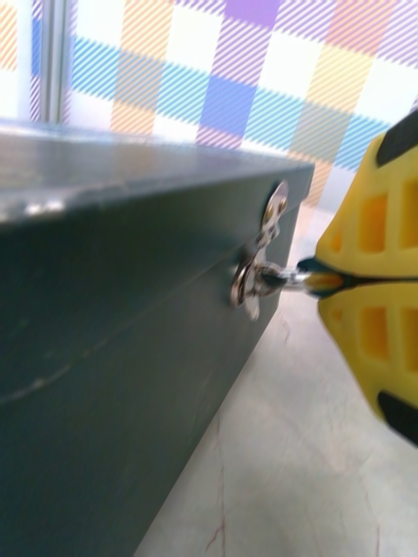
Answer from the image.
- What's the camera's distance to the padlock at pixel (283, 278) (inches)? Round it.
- approximately 4 in
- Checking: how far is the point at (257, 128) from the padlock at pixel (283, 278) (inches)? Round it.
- approximately 25 in
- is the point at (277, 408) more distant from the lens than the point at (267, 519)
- yep
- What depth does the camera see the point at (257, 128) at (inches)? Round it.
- approximately 25 in
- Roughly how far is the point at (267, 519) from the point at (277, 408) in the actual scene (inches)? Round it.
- approximately 2 in
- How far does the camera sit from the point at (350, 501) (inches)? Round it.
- approximately 4 in
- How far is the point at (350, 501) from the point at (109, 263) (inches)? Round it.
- approximately 5 in
